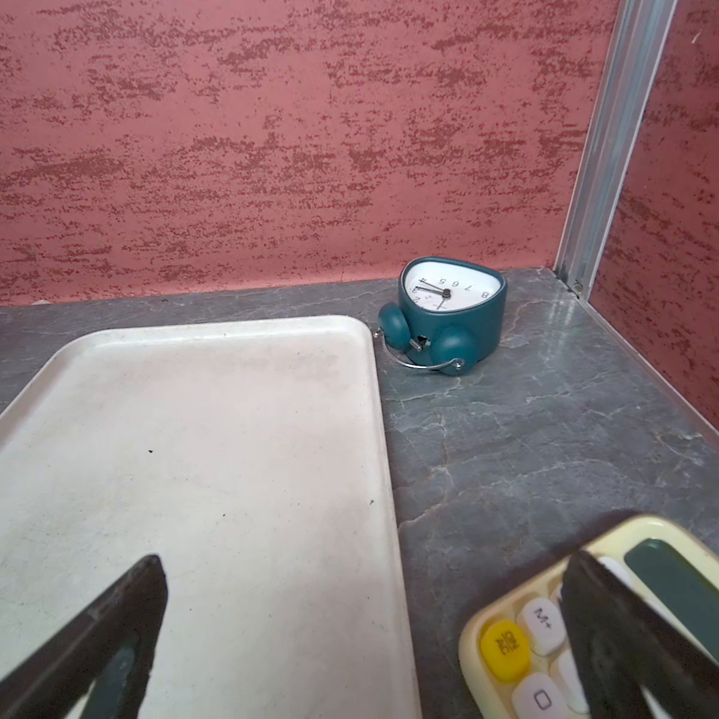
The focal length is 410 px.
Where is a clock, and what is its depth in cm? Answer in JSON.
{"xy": [442, 320], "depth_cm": 29.5}
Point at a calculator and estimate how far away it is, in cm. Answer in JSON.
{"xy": [517, 662], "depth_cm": 15.3}
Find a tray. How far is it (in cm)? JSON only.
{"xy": [194, 443], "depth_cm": 27.4}
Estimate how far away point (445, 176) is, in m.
0.431
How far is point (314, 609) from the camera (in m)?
0.191
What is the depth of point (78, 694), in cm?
6.8
